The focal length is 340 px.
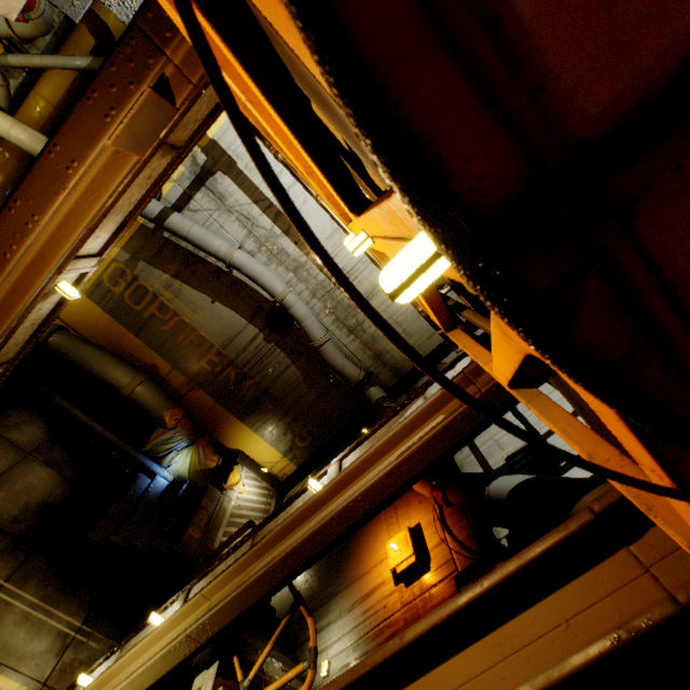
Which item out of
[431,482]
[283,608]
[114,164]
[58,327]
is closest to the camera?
[114,164]

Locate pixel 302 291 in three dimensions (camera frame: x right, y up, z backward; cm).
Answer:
(-119, 149, -964)

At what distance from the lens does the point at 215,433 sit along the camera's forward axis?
10.9 meters

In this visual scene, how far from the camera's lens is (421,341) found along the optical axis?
10.2 meters

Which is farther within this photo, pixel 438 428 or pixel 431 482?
pixel 431 482

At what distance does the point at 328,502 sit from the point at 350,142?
3.60 metres

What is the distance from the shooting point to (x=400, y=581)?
5.65 metres

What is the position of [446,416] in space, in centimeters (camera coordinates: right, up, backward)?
(90, -63, -304)

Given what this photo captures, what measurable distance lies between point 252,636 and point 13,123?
36.1 ft

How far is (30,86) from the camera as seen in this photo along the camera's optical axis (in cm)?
822

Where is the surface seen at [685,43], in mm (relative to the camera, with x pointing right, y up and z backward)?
(304, 269, -308)

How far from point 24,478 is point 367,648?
7483 millimetres

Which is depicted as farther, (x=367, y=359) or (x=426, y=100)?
(x=367, y=359)

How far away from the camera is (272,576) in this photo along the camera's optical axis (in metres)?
3.49

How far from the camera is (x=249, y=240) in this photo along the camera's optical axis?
30.1ft

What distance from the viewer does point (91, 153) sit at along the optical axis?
2295 mm

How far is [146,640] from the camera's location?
4.33 metres

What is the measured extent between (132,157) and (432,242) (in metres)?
3.18

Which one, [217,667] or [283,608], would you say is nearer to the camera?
[217,667]

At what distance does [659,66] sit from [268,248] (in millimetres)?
9533

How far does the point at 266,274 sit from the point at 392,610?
23.1ft

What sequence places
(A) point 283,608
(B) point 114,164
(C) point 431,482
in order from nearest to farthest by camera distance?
(B) point 114,164
(C) point 431,482
(A) point 283,608

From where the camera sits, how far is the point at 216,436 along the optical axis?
11.0 m
